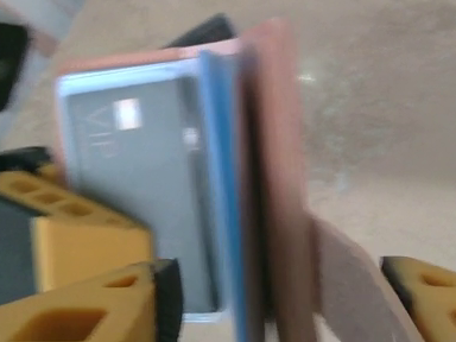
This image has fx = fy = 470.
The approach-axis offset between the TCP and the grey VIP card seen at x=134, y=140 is 0.080 m.
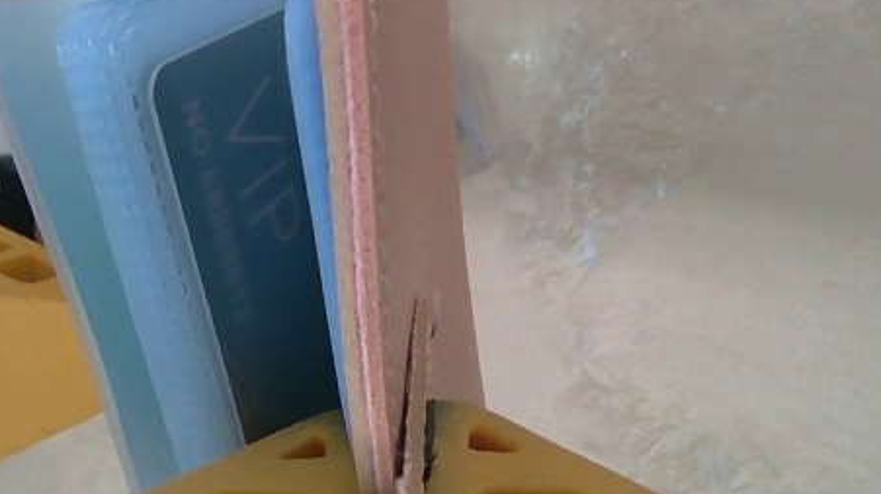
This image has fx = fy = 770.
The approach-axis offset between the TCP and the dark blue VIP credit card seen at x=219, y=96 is 0.008 m.
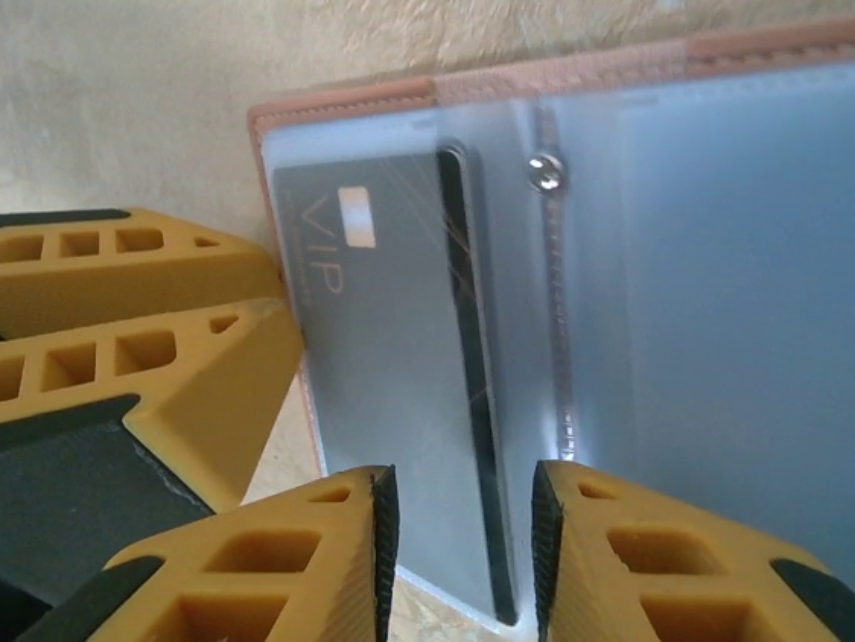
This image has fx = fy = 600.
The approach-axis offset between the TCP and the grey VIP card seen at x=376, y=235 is 0.037 m.
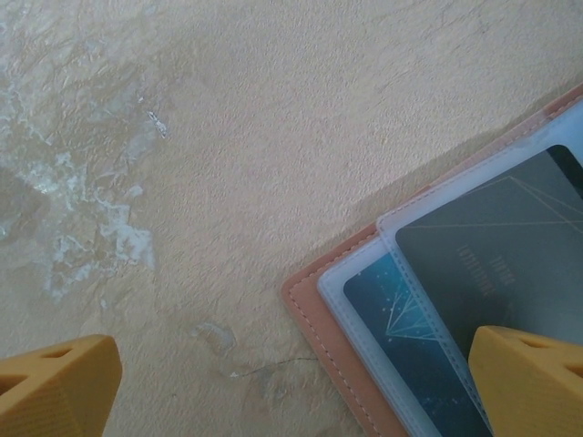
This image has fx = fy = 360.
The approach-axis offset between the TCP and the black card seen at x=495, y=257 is 0.014 m.
